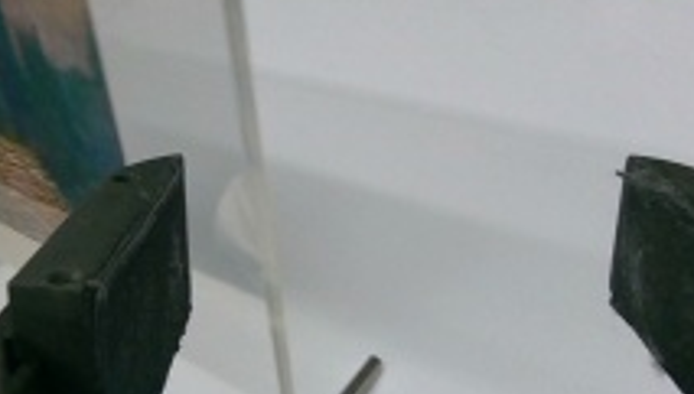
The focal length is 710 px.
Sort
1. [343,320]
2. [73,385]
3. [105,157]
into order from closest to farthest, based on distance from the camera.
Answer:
[73,385]
[105,157]
[343,320]

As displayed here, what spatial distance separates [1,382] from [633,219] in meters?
0.078

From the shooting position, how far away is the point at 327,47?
463mm

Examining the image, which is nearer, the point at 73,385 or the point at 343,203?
the point at 73,385

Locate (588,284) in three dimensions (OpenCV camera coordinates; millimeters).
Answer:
(97, 35, 288)

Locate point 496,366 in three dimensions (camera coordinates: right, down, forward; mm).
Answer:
(56, 63, 270)

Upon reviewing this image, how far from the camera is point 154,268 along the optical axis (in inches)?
3.32

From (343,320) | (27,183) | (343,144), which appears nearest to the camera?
(27,183)

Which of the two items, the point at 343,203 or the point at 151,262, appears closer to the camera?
the point at 151,262

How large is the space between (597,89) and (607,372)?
17.2cm

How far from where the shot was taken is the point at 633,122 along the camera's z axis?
0.351 m

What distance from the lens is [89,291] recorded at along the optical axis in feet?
0.222

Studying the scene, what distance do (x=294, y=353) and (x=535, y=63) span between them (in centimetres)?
22.1

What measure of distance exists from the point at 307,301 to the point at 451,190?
0.293ft

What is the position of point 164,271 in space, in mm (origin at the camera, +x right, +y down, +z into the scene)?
(-23, 9, 88)

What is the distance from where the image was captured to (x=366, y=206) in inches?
13.67

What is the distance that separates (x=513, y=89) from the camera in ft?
1.280

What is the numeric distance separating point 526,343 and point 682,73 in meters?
0.188

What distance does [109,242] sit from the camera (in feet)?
0.251

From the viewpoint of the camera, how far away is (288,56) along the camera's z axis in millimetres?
464

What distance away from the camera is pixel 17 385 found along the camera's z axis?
0.065m

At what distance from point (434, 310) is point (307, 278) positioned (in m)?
0.061
